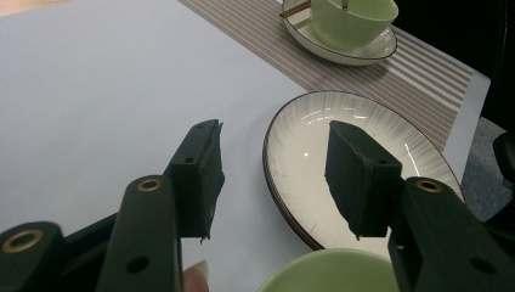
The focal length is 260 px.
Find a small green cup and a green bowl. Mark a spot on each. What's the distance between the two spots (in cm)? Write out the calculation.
Small green cup: pixel (347, 27), depth: about 33.6 cm
Green bowl: pixel (341, 270), depth: about 13.2 cm
Difference in the image plane: about 22.8 cm
Depth difference = 33.6 - 13.2 = 20.4 cm
Distance = sqrt(difference in the image plane^2 + depth difference^2) = sqrt(22.8^2 + 20.4^2) = 30.6 cm
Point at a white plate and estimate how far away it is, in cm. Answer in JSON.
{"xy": [298, 134], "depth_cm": 25.7}
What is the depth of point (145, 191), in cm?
7.1
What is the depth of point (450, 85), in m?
0.410
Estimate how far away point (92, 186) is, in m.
0.204
